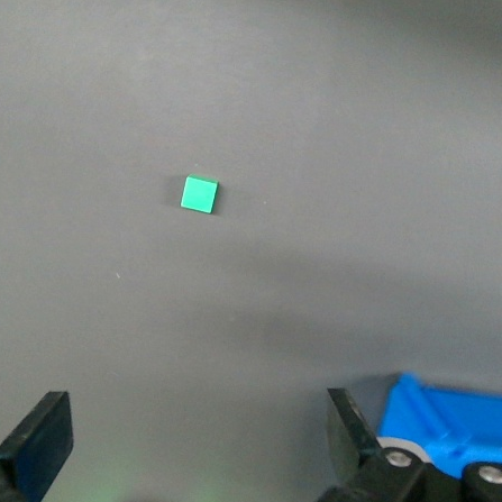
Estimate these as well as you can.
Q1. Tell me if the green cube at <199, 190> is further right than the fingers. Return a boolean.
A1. false

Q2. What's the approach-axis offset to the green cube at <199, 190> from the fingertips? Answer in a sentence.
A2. Ignoring sideways offset, the green cube at <199, 190> is ahead of the fingertips along the gripper's axis by 13.9 in.

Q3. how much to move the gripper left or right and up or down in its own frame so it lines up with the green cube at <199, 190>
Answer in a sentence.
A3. The alignment correction needed for the green cube at <199, 190> in gripper coordinates is 0.9 in left and 4.2 in up.

